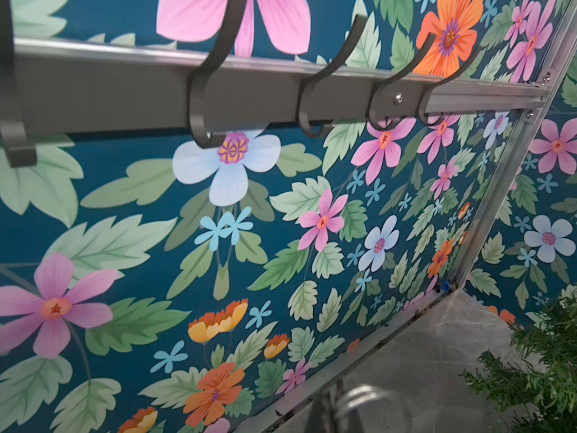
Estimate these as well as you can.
Is the surface at (x=100, y=293) or is the surface at (x=455, y=208) the farther one from the camera?
Options: the surface at (x=455, y=208) | the surface at (x=100, y=293)
the surface at (x=455, y=208)
Depth-wise, the surface at (x=129, y=119) or the surface at (x=101, y=264): which comes first?
Options: the surface at (x=101, y=264) | the surface at (x=129, y=119)
the surface at (x=129, y=119)
Distance of the surface at (x=385, y=52) from the lens?
Options: 12.5 inches | 19.7 inches
12.5 inches
Can you estimate how far the surface at (x=101, y=264) is from the surface at (x=100, y=293)?
0.9 inches
What's the z-distance of the surface at (x=173, y=227) from the camera?
Options: 11.0 inches | 19.5 inches | 34.7 inches
11.0 inches
The surface at (x=504, y=196) is how far from the camera?
Options: 12.5 inches | 26.5 inches
26.5 inches
